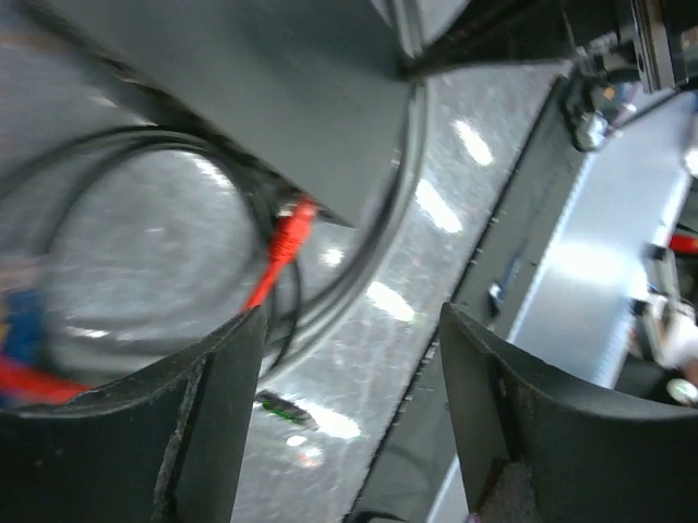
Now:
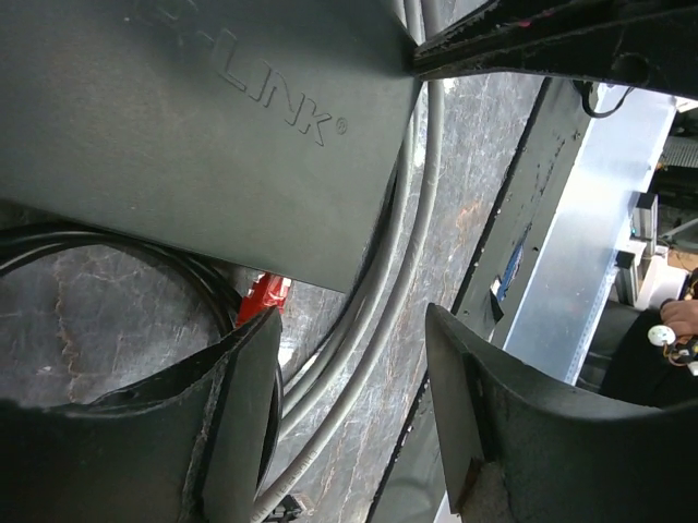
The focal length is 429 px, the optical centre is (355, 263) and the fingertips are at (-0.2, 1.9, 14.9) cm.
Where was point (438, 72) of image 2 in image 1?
[429, 68]
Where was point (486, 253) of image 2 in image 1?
[484, 255]
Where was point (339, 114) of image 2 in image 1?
[355, 97]
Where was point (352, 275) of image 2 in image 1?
[362, 229]
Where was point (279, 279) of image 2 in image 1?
[306, 209]
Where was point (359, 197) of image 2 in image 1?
[368, 158]
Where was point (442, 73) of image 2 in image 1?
[432, 68]
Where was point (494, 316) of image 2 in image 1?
[492, 313]
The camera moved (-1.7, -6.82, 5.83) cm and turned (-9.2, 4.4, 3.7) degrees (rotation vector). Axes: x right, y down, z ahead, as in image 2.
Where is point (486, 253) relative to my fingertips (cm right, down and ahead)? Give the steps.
In image 1: (484, 255)
Lens distortion: small
Without the rotation = (484, 255) rotated by (9.2, -4.4, -3.7) degrees = (448, 179)
Shift in y = 179 - 253 = -74 px
Pixels from centre = 179 - 263 = -84 px
Depth = (focal length · move down - pixels from centre · move ahead) / shift = (429 · (-6.82) - (-84) · 5.83) / (-74) = (-2925.78 - (-489.72)) / (-74) = -2436.06 / (-74) = 32.9 cm
Right of the camera = (x - centre x) · depth / focal length = (486 - 355) · 32.9 / 429 = 10.0 cm
Down from the camera = (y - centre y) · depth / focal length = (253 - 263) · 32.9 / 429 = -0.8 cm
Offset = (right, down, depth) - fingertips = (10.0, -0.8, 32.9) - (-0.2, 1.9, 14.9) = (10.2, -2.7, 18.0) cm
Would the fingertips close on that exact spot? no
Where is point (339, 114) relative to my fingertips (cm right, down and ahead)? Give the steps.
In image 1: (355, 97)
Lens distortion: small
Without the rotation = (355, 97) rotated by (9.2, -4.4, -3.7) degrees = (307, 12)
Shift in y = 12 - 114 = -102 px
Pixels from centre = 12 - 263 = -251 px
Depth = (focal length · move down - pixels from centre · move ahead) / shift = (429 · (-6.82) - (-251) · 5.83) / (-102) = (-2925.78 - (-1463.33)) / (-102) = -1462.45 / (-102) = 14.3 cm
Right of the camera = (x - centre x) · depth / focal length = (339 - 355) · 14.3 / 429 = -0.5 cm
Down from the camera = (y - centre y) · depth / focal length = (114 - 263) · 14.3 / 429 = -5.0 cm
Offset = (right, down, depth) - fingertips = (-0.5, -5.0, 14.3) - (-0.2, 1.9, 14.9) = (-0.3, -6.9, -0.6) cm
Would the fingertips close on that exact spot? no
